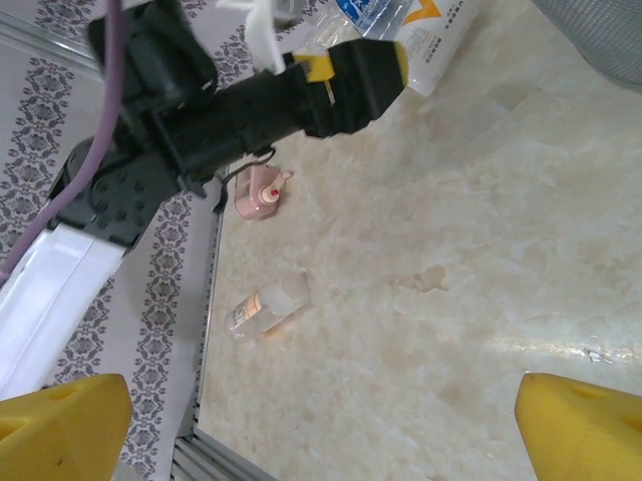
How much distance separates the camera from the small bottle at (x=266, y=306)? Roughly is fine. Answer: 55 cm
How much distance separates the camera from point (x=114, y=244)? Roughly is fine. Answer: 28 cm
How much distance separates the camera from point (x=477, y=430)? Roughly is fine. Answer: 35 cm
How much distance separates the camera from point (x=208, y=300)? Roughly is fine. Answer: 86 cm
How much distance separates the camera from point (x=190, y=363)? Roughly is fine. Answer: 86 cm
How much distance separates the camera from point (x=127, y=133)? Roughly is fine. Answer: 26 cm
